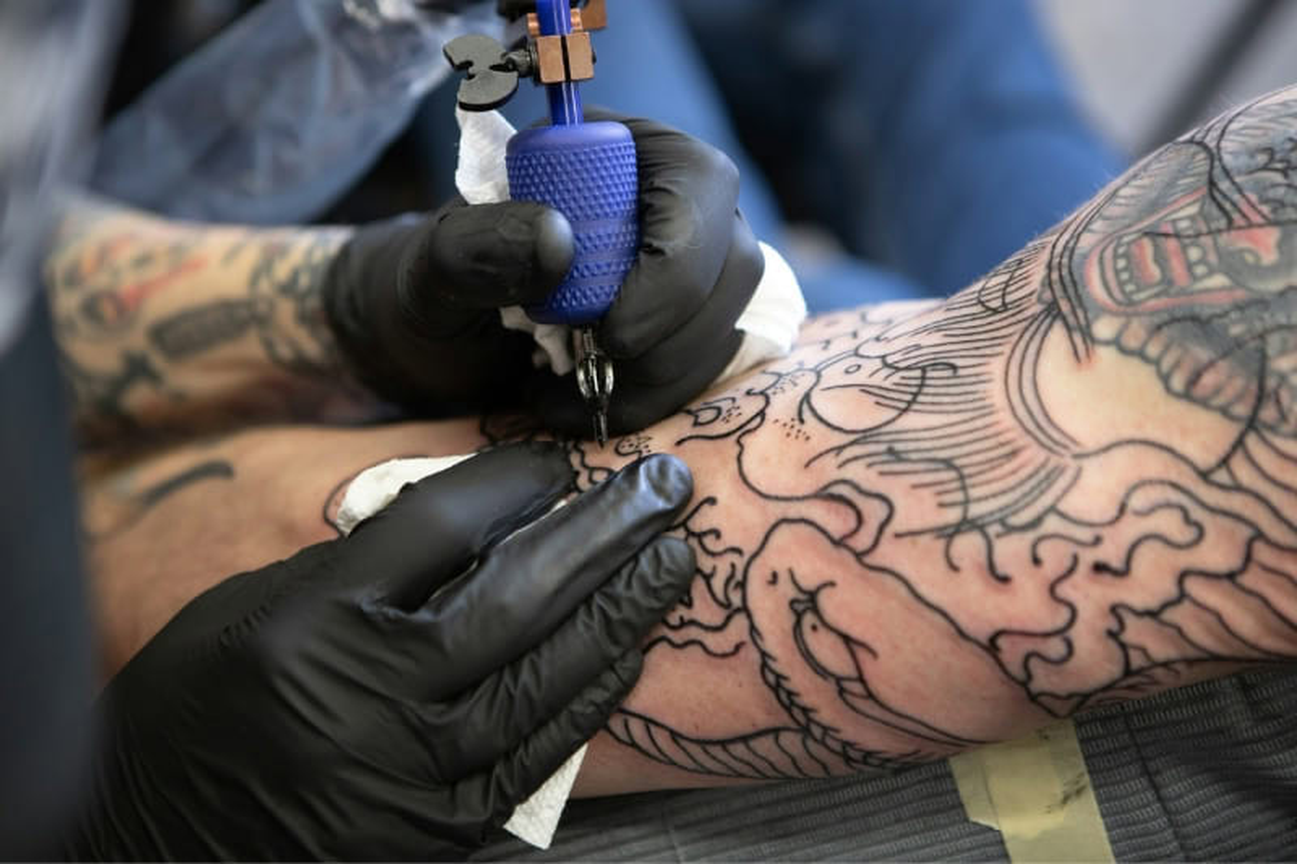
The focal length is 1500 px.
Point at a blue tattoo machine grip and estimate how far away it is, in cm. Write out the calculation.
Position in the image: (587, 205)
Endpoints: (571, 124), (595, 320)
Apparent span = √((595 − 571)² + (320 − 124)²) = 197 px
True span ≈ 5.4 cm
Depth = focal length × true span ÷ apparent span = 1500 × 5.4 ÷ 197 = 41.1 cm
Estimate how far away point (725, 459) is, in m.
0.437
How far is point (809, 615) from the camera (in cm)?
41.3
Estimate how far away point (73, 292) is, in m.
0.605
